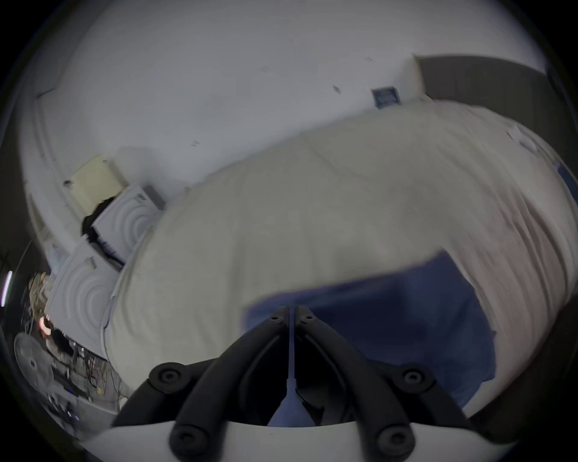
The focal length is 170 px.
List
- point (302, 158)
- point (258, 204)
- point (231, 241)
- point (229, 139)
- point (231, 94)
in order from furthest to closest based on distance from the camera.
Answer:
point (229, 139) → point (231, 94) → point (302, 158) → point (258, 204) → point (231, 241)

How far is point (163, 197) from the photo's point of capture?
1280mm

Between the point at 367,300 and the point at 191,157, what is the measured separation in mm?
1361

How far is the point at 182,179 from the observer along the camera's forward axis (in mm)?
1175

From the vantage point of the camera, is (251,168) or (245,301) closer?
(245,301)

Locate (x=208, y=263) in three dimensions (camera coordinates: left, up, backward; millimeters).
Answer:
(164, -64, -321)

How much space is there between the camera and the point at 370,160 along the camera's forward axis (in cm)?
34.1

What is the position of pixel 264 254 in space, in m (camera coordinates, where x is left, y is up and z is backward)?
(0.041, -0.038, -0.273)

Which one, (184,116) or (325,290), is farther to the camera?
(184,116)

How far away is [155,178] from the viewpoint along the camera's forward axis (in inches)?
45.05

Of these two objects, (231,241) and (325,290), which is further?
(231,241)

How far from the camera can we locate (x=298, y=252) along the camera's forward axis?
0.25 metres

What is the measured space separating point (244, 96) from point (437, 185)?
108.6cm

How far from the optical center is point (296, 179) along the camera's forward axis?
410 mm

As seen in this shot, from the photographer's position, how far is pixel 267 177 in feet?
1.63

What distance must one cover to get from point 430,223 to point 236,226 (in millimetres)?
364

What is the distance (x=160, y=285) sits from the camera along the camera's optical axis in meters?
0.35

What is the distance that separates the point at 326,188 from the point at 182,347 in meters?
0.39

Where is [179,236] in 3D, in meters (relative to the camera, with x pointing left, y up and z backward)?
(0.356, -0.015, -0.486)

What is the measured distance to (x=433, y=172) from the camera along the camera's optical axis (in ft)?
0.77

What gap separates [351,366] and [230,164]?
1.04m

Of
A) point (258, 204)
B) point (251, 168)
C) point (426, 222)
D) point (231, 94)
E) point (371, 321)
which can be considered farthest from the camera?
point (231, 94)

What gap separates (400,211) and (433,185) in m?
0.10
